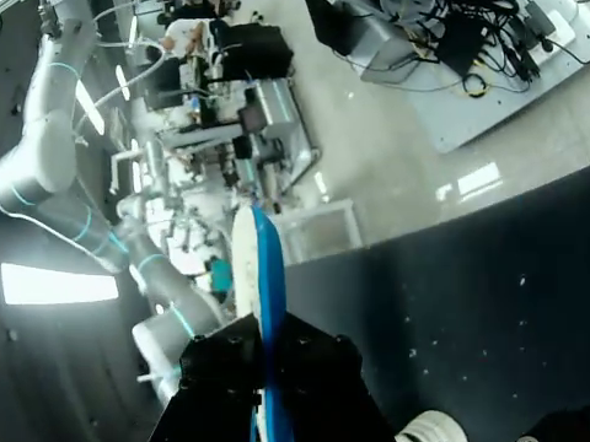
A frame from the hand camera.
(1) please estimate depth for the spot at (x=381, y=44)
1: 1.2 meters 2: 0.6 meters
Solution: 2
(2) please estimate depth for the spot at (x=74, y=325)
1: 2.2 meters 2: 1.6 meters 3: 1.1 meters 4: 3.1 meters
Solution: 1
(3) please estimate depth for the spot at (x=132, y=408)
1: 4.1 meters 2: 2.8 meters 3: 8.6 meters 4: 5.9 meters
Solution: 2
(4) please estimate depth for the spot at (x=380, y=394)
1: 0.3 meters 2: 0.2 meters
Solution: 1
(5) please estimate depth for the spot at (x=96, y=140)
1: 2.1 meters 2: 1.2 meters 3: 3.6 meters
Solution: 3
